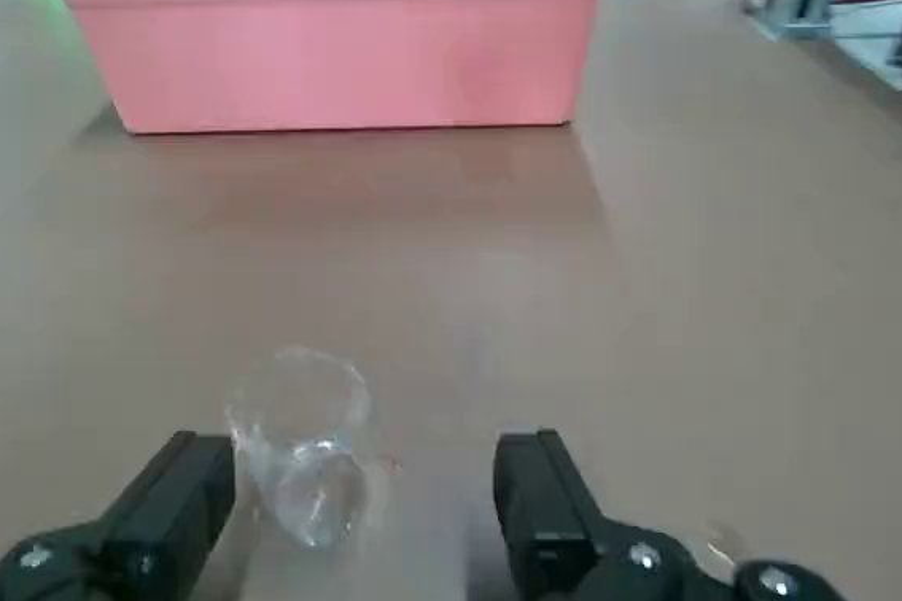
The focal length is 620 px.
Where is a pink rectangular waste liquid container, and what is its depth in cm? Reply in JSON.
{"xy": [341, 16], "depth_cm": 35.4}
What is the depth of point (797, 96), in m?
0.430
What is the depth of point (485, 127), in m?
0.407
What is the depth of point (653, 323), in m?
0.260
